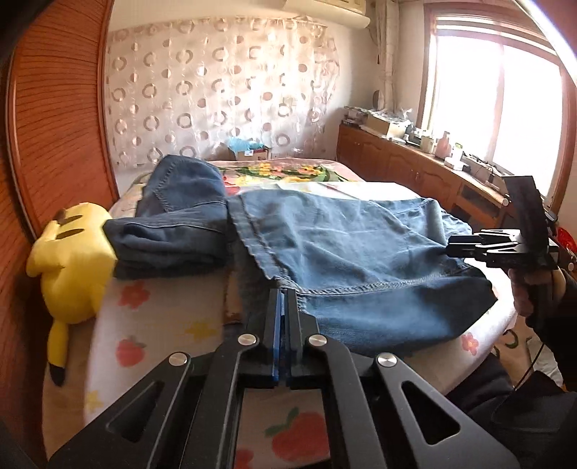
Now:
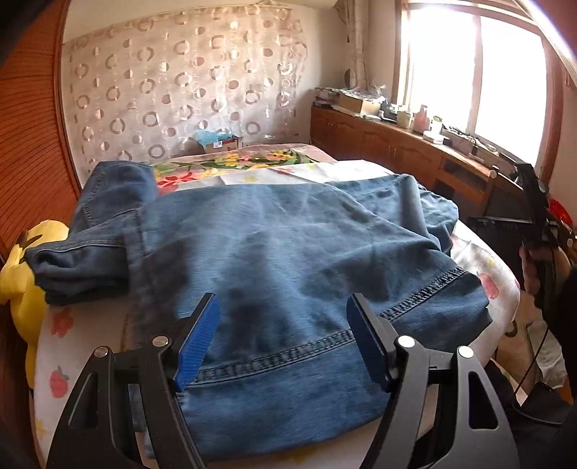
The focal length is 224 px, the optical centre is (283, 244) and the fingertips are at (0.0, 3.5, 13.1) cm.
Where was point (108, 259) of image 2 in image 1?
[205, 240]
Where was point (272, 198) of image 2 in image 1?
[334, 206]
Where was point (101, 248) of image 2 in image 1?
[197, 229]
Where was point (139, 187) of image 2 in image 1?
[214, 183]
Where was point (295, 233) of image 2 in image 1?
[353, 236]
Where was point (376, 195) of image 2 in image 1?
[407, 214]
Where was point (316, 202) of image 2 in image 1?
[366, 214]
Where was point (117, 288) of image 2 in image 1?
[207, 267]
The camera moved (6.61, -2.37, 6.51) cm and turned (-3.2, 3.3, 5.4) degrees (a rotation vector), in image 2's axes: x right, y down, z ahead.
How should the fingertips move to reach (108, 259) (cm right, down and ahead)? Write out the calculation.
Match in image 1: (205, 240)
Lens distortion: too large to triangulate
Depth by eye ≈ 16.3 cm
Right of the camera ≈ -16.5 cm
Down from the camera ≈ 1.5 cm
From the fingertips = (right, down, depth) - fingertips = (-16.5, 1.5, 16.3) - (0.0, 3.5, 13.1) = (-16.5, -2.0, 3.2) cm
Between the fingers? no
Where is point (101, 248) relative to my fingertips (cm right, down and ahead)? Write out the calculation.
Match in image 1: (197, 229)
Lens distortion: too large to triangulate
Depth by eye ≈ 16.4 cm
Right of the camera ≈ -17.7 cm
Down from the camera ≈ 0.5 cm
From the fingertips = (right, down, depth) - fingertips = (-17.7, 0.5, 16.4) - (0.0, 3.5, 13.1) = (-17.7, -3.0, 3.3) cm
Between the fingers? no
